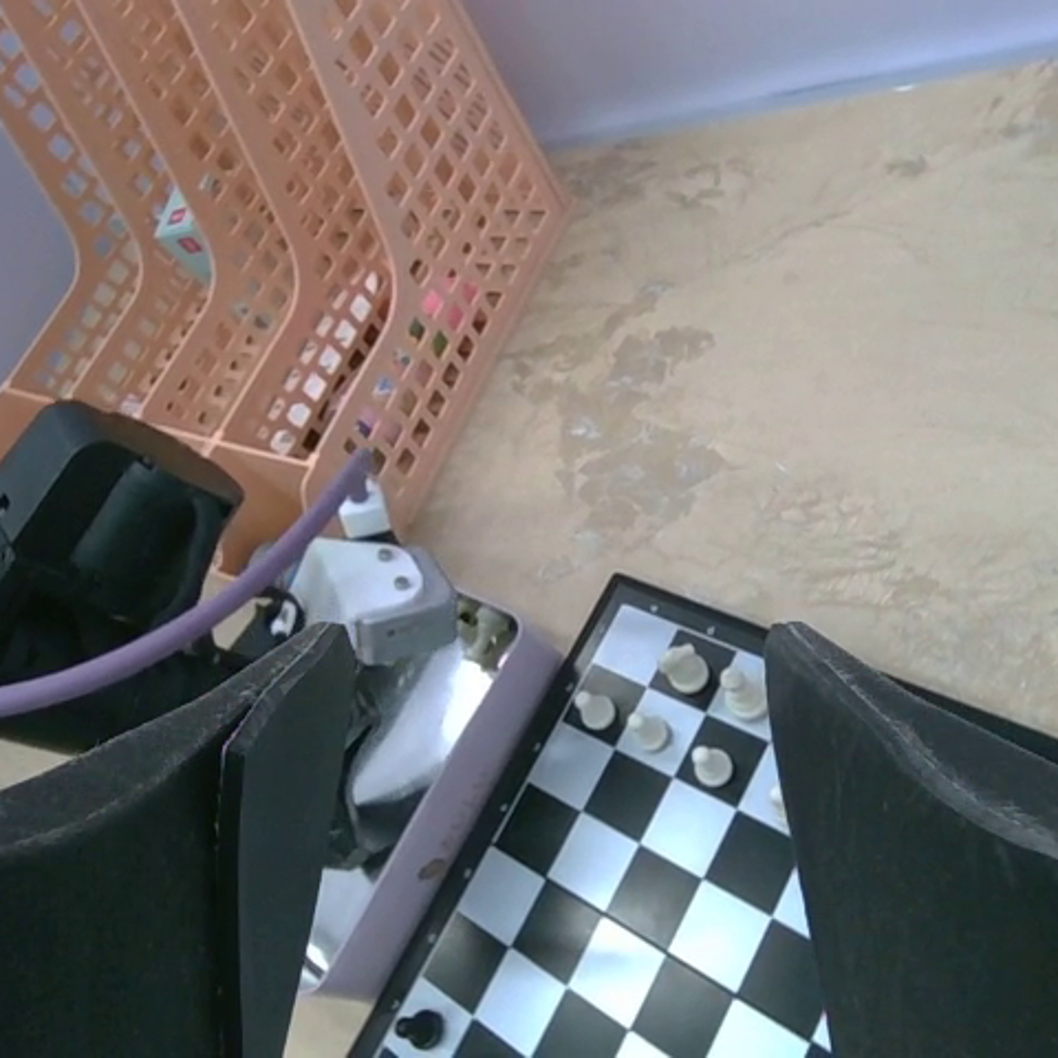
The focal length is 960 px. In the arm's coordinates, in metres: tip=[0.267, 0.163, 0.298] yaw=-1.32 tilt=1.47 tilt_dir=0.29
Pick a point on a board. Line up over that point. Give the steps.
Board: pixel (609, 942)
Going straight down, the gripper lands at: (868, 944)
Error right in the image ≈ -0.101 m
Error up in the image ≈ 0.006 m
Image right, in the arm's axes = (cos(yaw), sin(yaw)) = (cos(-1.32), sin(-1.32)) = (0.248, -0.969)
Image up, in the arm's axes = (-sin(yaw), cos(yaw)) = (0.969, 0.248)
Move = error right × image right + error up × image up = -0.101 × (0.248, -0.969) + 0.006 × (0.969, 0.248) = (-0.019, 0.099) m
Target = tip + move = (0.267, 0.163) + (-0.019, 0.099) = (0.248, 0.262) m
Distance to move = √((-0.019)² + 0.099²) = 0.101 m
Lined up before moving (within 0.02 m)? 0.101 ≥ 0.02, so no
